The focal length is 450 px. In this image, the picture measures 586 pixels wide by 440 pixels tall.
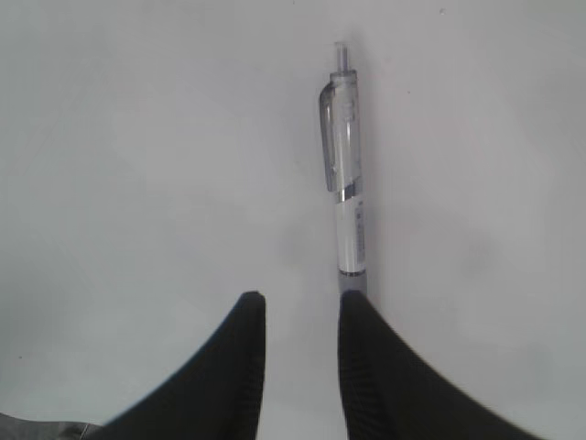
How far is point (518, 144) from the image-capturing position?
0.183 meters

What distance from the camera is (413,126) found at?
18.5cm

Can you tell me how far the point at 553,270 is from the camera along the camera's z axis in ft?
0.634

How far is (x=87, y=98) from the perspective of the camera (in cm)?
19.7

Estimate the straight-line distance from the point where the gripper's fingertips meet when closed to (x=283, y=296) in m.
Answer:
0.089

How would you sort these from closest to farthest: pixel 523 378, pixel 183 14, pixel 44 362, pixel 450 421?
pixel 450 421
pixel 183 14
pixel 523 378
pixel 44 362

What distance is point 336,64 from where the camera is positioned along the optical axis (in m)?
0.183

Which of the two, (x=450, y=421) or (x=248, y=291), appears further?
(x=248, y=291)

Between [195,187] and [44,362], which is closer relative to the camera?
[195,187]

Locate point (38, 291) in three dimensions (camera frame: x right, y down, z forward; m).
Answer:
(-0.124, 0.042, 0.220)

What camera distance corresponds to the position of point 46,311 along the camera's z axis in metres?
0.222

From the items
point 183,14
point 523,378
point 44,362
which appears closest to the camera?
point 183,14

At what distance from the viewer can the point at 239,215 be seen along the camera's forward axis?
7.93 inches

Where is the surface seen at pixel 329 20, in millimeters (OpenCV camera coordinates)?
(14, -73, 180)

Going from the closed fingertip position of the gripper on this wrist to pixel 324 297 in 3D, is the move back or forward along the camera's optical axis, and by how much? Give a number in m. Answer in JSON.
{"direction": "forward", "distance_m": 0.086}

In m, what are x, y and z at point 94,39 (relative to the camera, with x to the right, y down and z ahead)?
(-0.083, -0.069, 0.191)

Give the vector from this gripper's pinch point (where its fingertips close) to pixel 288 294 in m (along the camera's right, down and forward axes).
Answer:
(-0.004, 0.010, 0.087)

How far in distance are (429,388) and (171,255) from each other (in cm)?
15.6

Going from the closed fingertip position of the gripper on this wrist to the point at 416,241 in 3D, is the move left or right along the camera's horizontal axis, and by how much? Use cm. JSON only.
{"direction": "right", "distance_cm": 5.1}

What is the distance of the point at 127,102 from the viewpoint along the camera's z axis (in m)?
0.195

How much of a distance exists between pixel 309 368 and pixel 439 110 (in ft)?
0.430

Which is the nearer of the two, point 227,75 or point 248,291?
point 227,75

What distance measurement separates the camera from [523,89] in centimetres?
17.9

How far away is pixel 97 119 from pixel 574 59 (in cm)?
19.6

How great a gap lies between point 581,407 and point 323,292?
128 millimetres

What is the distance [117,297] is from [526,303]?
18.6 centimetres

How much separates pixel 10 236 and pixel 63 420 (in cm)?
10.1
